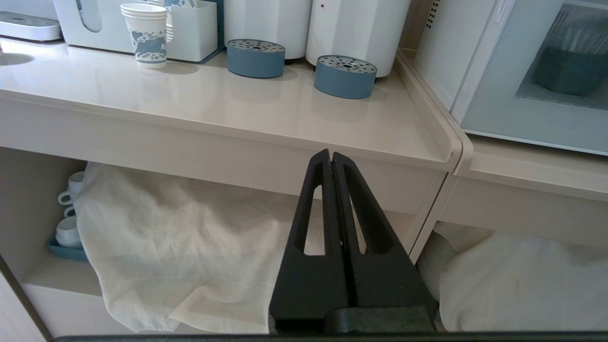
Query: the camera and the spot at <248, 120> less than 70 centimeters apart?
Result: Yes
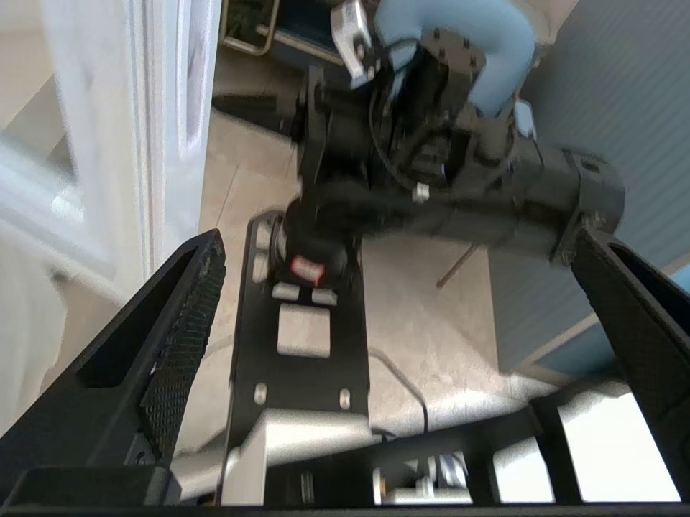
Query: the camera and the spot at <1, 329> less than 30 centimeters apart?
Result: No
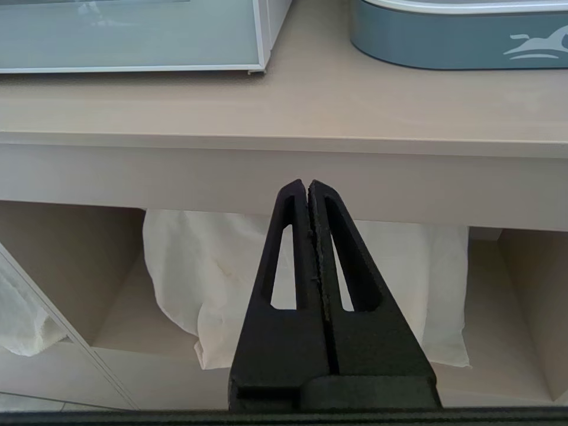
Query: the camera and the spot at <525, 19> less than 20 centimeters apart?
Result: No
